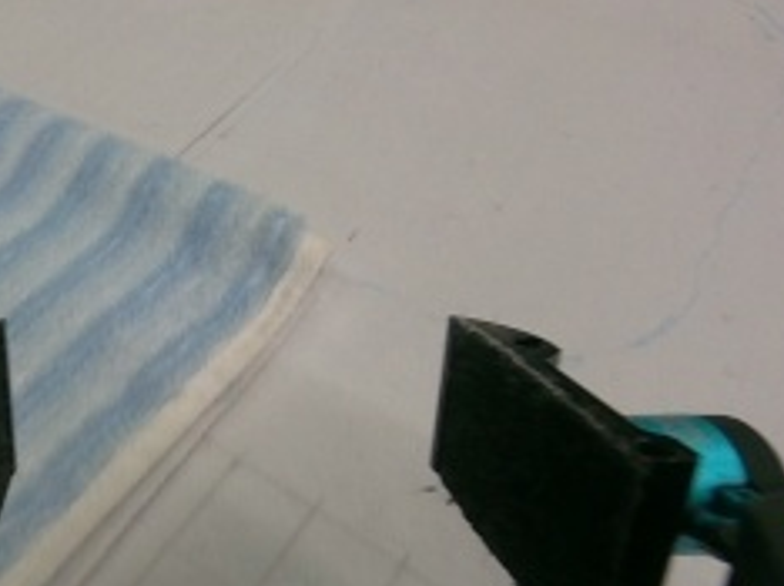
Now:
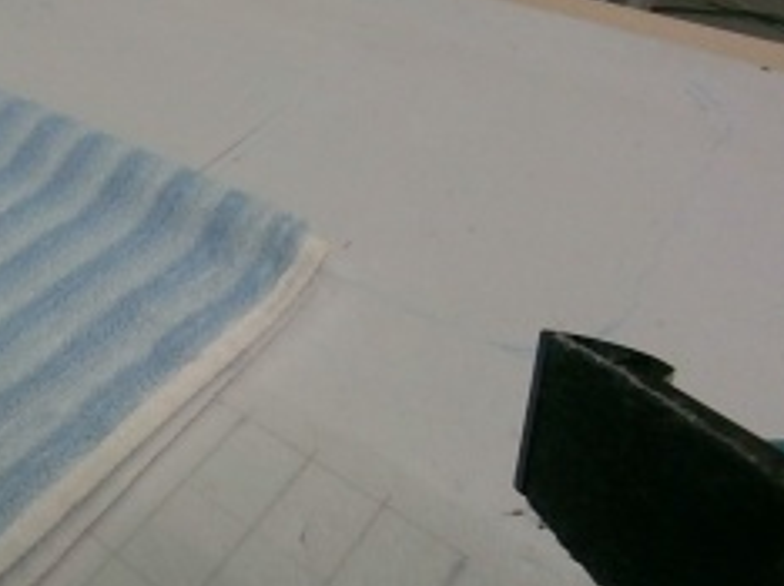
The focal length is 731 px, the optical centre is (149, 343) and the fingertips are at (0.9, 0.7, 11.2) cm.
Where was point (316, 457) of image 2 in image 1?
[321, 506]
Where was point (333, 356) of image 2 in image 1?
[338, 380]
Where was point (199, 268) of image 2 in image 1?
[181, 279]
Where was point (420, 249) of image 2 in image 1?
[437, 237]
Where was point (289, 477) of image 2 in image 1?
[291, 533]
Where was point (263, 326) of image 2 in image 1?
[254, 350]
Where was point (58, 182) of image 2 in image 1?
[19, 180]
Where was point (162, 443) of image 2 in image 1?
[149, 494]
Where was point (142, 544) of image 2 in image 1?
out of view
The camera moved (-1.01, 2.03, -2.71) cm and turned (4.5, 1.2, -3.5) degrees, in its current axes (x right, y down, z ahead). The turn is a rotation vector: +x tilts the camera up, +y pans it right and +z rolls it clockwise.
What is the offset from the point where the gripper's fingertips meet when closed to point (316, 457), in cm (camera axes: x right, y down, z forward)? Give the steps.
Match in image 1: (321, 506)
Lens distortion: small
Corrected for the turn = (321, 506) rotated by (-4.5, -1.2, 3.5) degrees = (296, 577)
Disparity in y = 577 - 457 = 120 px
Pixels from centre = 577 - 343 = 234 px
Depth = (focal length · move down - pixels from centre · move ahead) / disparity = (731 · 2.03 - 234 · (-2.71)) / 120 = (1483.93 - (-634.14)) / 120 = 2118.07 / 120 = 17.7 cm
Right of the camera = (x - centre x) · depth / focal length = (316 - 149) · 17.7 / 731 = 4.0 cm
Down from the camera = (y - centre y) · depth / focal length = (457 - 343) · 17.7 / 731 = 2.8 cm
Offset = (right, down, depth) - fingertips = (4.0, 2.8, 17.7) - (0.9, 0.7, 11.2) = (3.1, 2.1, 6.5) cm
Between the fingers? no
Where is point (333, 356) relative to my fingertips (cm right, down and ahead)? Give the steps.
Match in image 1: (338, 380)
Lens distortion: small
Corrected for the turn = (338, 380) rotated by (-4.5, -1.2, 3.5) degrees = (319, 449)
Disparity in y = 449 - 356 = 93 px
Pixels from centre = 449 - 343 = 106 px
Depth = (focal length · move down - pixels from centre · move ahead) / disparity = (731 · 2.03 - 106 · (-2.71)) / 93 = (1483.93 - (-287.26)) / 93 = 1771.19 / 93 = 19.0 cm
Right of the camera = (x - centre x) · depth / focal length = (333 - 149) · 19.0 / 731 = 4.8 cm
Down from the camera = (y - centre y) · depth / focal length = (356 - 343) · 19.0 / 731 = 0.3 cm
Offset = (right, down, depth) - fingertips = (4.8, 0.3, 19.0) - (0.9, 0.7, 11.2) = (3.9, -0.4, 7.8) cm
Between the fingers? no
